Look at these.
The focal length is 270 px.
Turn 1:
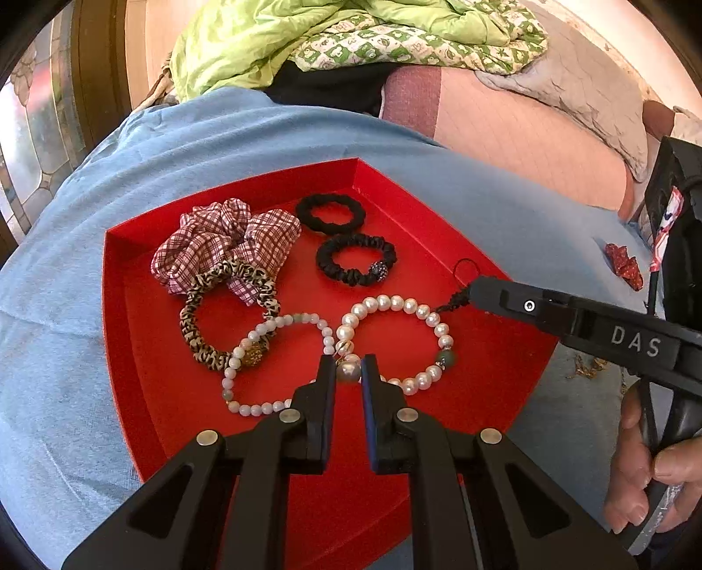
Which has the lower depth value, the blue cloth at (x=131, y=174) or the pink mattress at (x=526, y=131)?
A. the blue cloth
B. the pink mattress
A. the blue cloth
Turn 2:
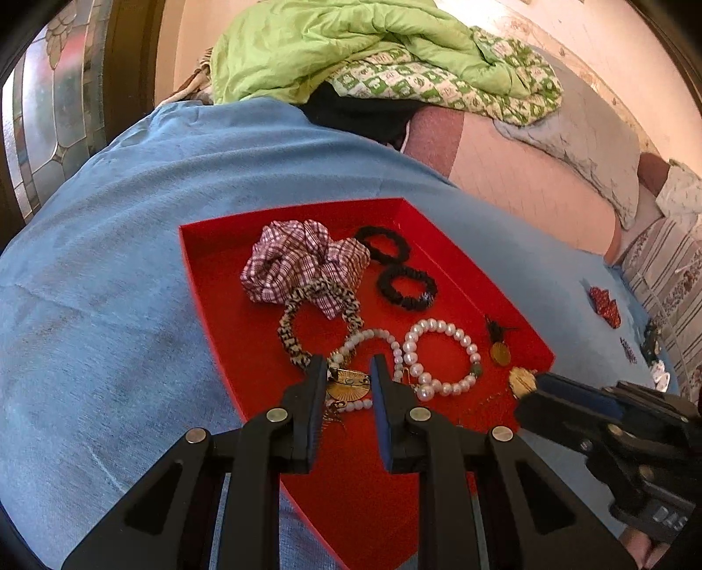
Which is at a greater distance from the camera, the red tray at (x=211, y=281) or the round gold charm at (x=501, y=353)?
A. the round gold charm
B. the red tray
A. the round gold charm
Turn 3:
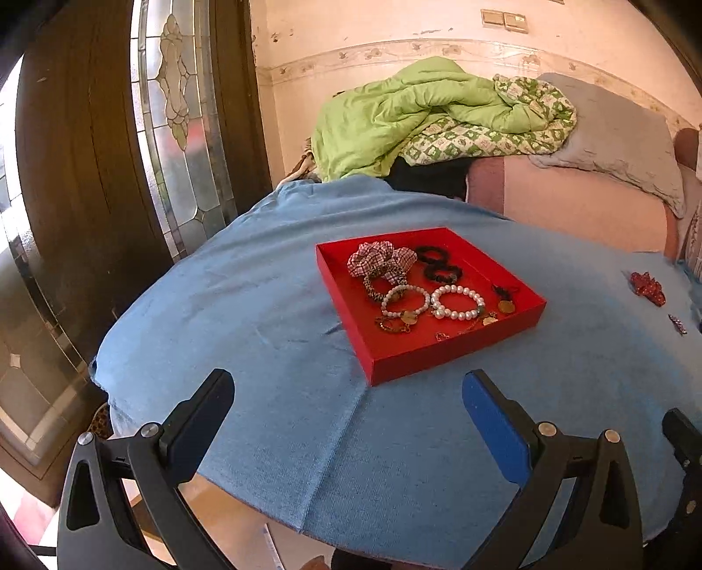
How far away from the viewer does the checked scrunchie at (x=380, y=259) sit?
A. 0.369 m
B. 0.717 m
A. 0.369 m
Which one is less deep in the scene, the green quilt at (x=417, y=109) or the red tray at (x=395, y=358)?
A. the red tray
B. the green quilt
A. the red tray
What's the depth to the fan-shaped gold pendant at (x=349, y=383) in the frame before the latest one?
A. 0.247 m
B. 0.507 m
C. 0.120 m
C. 0.120 m
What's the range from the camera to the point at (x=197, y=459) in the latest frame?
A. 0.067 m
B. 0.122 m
A. 0.067 m
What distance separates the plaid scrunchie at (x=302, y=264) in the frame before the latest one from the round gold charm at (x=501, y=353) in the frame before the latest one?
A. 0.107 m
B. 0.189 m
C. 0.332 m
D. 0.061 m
B. 0.189 m
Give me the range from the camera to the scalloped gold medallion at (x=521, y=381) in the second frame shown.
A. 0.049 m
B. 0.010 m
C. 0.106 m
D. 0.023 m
C. 0.106 m
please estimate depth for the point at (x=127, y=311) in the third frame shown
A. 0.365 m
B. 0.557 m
A. 0.365 m
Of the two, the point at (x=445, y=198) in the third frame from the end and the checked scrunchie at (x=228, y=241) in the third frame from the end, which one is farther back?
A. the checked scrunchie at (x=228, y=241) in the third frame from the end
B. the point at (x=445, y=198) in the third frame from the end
B. the point at (x=445, y=198) in the third frame from the end
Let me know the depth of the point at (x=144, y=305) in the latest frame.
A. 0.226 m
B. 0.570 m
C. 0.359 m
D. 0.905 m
C. 0.359 m
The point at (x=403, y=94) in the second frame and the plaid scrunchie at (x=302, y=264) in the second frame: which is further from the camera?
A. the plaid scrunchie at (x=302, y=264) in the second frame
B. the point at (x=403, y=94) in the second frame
B. the point at (x=403, y=94) in the second frame
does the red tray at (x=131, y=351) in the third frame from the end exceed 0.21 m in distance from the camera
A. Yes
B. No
B. No
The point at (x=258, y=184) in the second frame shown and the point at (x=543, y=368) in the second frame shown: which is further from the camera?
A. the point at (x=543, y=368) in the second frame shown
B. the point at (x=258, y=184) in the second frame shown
B. the point at (x=258, y=184) in the second frame shown
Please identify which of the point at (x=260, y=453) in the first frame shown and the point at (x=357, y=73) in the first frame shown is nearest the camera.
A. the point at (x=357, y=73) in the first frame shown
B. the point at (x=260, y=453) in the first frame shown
B. the point at (x=260, y=453) in the first frame shown
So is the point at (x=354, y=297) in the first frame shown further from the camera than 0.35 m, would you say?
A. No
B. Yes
A. No
